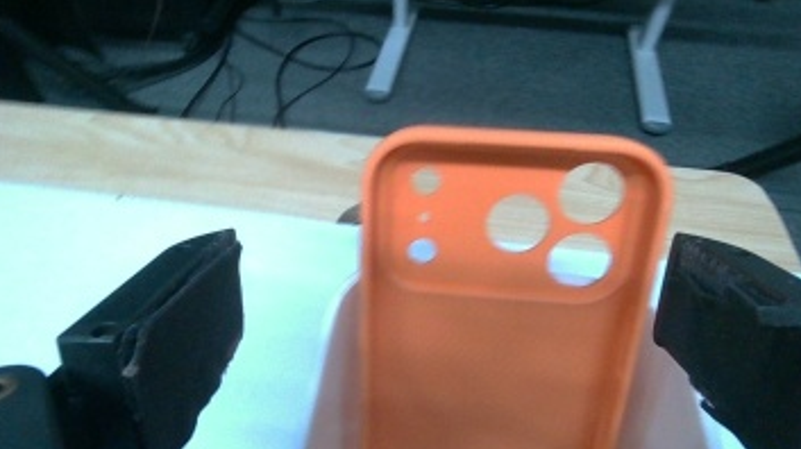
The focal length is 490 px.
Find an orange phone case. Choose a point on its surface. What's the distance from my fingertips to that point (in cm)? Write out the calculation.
Where the fingertips would meet: at (437, 267), depth ≈ 11.2 cm
Orange phone case: at (513, 343), depth ≈ 13.8 cm
Ahead = object depth − fingertip depth = 13.8 − 11.2 = 2.6 cm
Right of the fingertips ≈ 2.4 cm
Down from the fingertips ≈ 2.3 cm
Total distance = √(ahead² + right² + down²) = √(2.6² + 2.4² + 2.3²) = 4.2 cm
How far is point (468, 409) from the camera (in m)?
0.145
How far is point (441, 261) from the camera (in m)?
0.134
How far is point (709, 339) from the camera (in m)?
0.080
